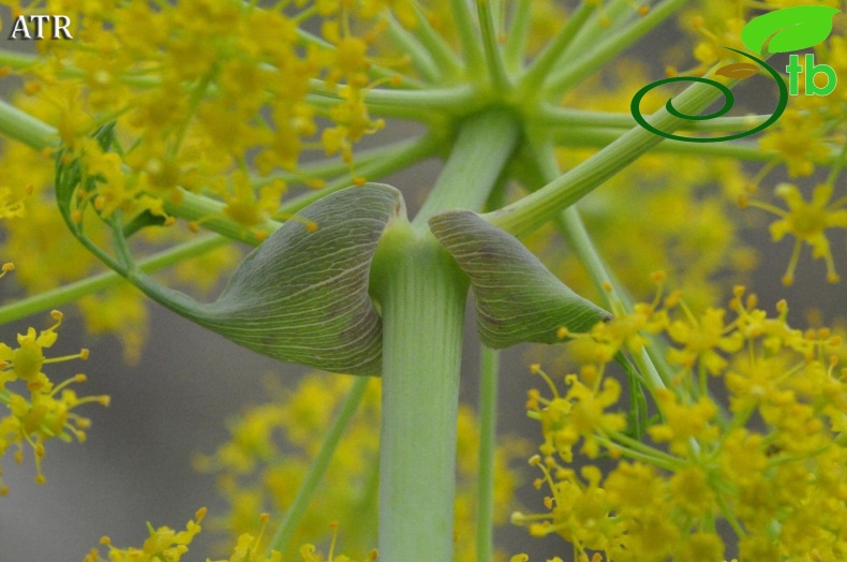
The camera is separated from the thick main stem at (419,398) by 16.2cm.
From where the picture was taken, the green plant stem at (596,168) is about 16.1cm away.
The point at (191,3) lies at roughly 14.9cm from the camera.
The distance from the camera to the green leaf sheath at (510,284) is 16.3cm.
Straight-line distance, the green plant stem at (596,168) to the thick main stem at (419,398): 2.5cm.
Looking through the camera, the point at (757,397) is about 15.6cm away.
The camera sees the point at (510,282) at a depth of 16.3cm.
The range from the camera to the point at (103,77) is 15.2cm.
